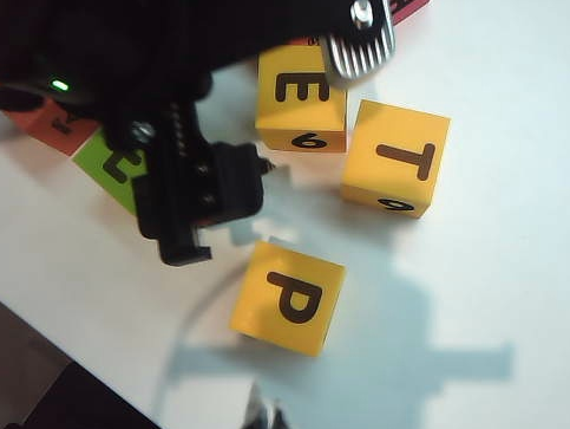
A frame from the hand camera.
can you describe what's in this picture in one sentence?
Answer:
a dark robot gripper hangs over a white surface with several colorful blocks on it, including yellow ones marked e, t and p.
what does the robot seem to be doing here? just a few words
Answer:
picking up or sorting letter blocks
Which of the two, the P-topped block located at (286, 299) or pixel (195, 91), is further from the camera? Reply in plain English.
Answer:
The P-topped block located at (286, 299) is the more distant one.
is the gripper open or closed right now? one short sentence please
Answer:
the gripper looks open, with a gap between its jaws.
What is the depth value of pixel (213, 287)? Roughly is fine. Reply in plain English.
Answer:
Pixel (213, 287) sits about 34 cm away.
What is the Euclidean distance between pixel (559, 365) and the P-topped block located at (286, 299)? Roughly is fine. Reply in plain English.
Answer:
Roughly 17 cm in a straight line.
